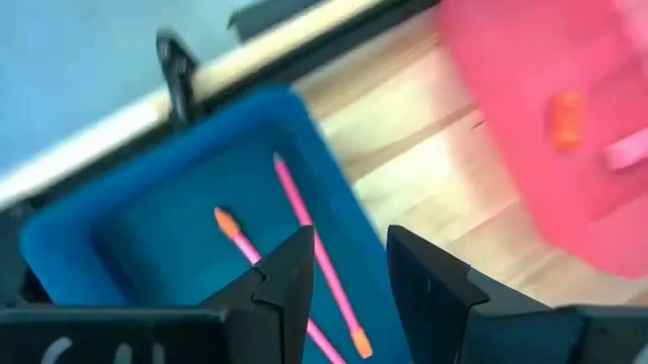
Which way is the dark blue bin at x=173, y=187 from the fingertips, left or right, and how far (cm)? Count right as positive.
-13.0

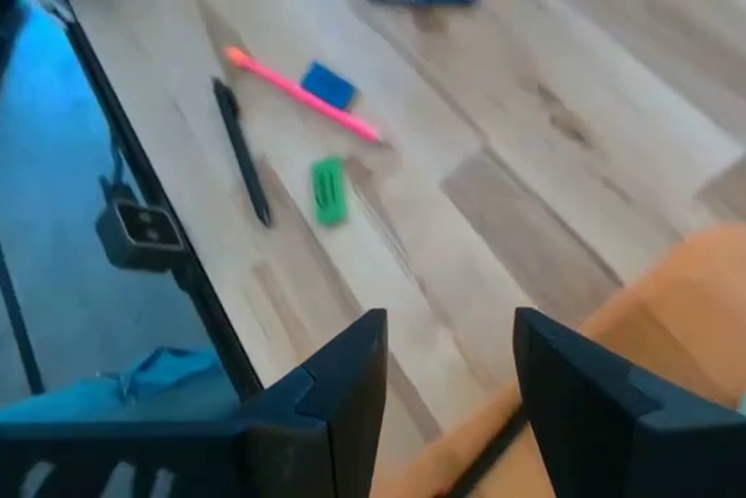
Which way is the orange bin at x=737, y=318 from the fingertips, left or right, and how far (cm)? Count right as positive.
14.7

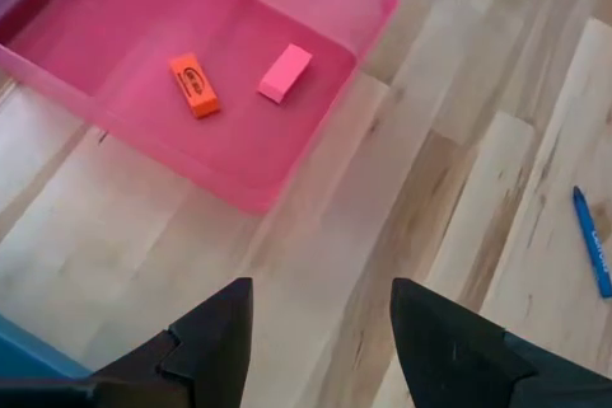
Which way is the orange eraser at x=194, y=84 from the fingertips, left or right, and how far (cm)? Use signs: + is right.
-8.5

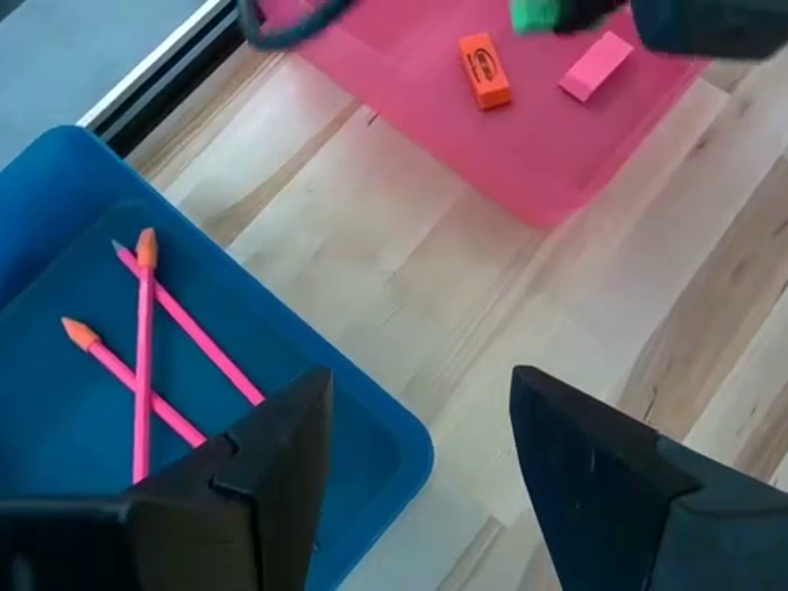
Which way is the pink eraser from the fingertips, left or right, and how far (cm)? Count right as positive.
12.4

